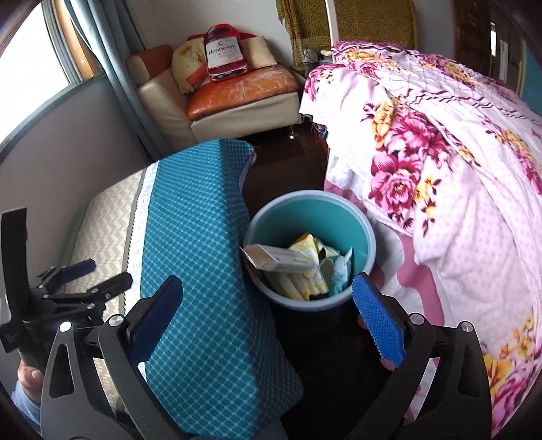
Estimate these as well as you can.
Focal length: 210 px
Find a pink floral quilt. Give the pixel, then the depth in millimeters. column 440, row 162, 230 millimeters
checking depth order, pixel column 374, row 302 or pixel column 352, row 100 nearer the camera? pixel column 374, row 302
